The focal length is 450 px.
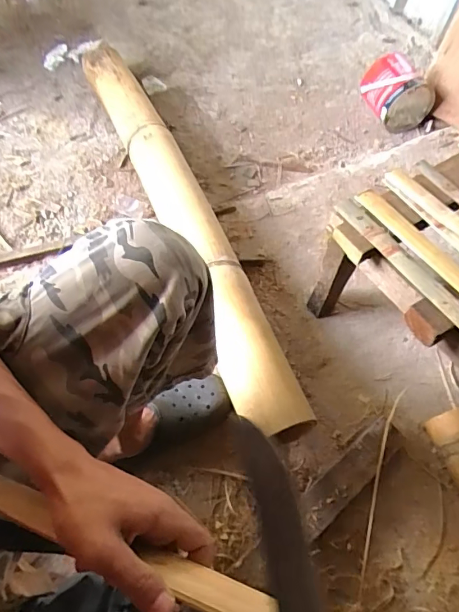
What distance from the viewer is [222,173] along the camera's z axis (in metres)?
1.227

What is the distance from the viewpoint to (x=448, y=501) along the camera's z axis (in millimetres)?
799

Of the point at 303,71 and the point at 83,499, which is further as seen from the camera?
the point at 303,71

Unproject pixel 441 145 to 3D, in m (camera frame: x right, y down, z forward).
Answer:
(0.614, -0.465, 1.302)

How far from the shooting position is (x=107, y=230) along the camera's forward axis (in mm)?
443

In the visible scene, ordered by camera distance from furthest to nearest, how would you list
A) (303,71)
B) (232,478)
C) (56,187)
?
(303,71) > (56,187) > (232,478)

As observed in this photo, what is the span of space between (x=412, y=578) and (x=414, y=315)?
0.449m

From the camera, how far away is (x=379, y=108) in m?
1.345

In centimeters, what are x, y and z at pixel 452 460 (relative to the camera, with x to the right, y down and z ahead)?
(39.1, 27.0, 79.0)

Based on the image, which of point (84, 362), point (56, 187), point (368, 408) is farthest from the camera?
point (56, 187)

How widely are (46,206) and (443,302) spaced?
0.945 meters

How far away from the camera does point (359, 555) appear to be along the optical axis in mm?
750

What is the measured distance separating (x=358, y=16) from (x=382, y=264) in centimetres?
153.9

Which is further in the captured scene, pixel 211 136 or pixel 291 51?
pixel 291 51

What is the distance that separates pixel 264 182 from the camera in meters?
1.240

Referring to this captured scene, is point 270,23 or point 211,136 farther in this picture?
point 270,23

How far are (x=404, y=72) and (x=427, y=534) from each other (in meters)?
1.201

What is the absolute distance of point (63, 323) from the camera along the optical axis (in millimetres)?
412

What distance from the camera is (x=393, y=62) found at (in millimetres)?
1303

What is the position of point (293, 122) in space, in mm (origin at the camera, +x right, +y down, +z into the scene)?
(195, -555, 1365)

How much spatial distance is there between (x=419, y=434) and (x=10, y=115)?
135.5cm

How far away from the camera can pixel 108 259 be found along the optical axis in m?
0.419

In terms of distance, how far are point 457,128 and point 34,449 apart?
1410 millimetres
